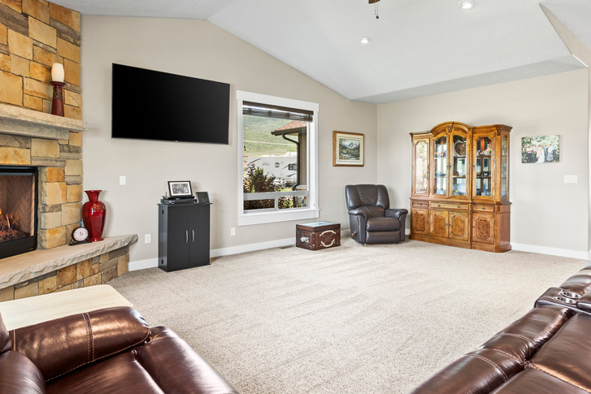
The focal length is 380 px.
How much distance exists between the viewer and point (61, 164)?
4.08 metres

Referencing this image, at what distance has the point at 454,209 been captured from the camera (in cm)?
580

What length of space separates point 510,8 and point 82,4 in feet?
14.8

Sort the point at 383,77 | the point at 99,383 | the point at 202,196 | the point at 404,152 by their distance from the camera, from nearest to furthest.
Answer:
the point at 99,383
the point at 202,196
the point at 383,77
the point at 404,152

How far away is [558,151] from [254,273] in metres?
4.41

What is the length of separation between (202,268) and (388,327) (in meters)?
2.61

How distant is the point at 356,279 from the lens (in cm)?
415

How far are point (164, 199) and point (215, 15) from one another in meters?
2.44

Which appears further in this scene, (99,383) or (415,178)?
(415,178)

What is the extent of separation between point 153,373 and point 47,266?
8.36ft

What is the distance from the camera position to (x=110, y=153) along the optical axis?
4.52 m

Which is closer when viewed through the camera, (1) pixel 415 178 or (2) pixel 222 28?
(2) pixel 222 28

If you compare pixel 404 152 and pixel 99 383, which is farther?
pixel 404 152

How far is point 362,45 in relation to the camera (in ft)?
16.5

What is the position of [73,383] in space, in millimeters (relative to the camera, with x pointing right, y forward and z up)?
(-765, 1430, -644)

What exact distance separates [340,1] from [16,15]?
315 cm

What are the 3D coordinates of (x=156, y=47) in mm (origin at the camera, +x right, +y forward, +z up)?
(-1707, 4702, 1862)

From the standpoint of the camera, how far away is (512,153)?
5500 millimetres

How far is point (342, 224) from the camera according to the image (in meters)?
6.92

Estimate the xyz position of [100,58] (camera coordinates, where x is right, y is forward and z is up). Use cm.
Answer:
(-220, 437, 158)

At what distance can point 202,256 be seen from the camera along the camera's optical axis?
482 centimetres

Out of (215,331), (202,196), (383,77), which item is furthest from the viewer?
(383,77)

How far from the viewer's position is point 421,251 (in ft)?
18.1
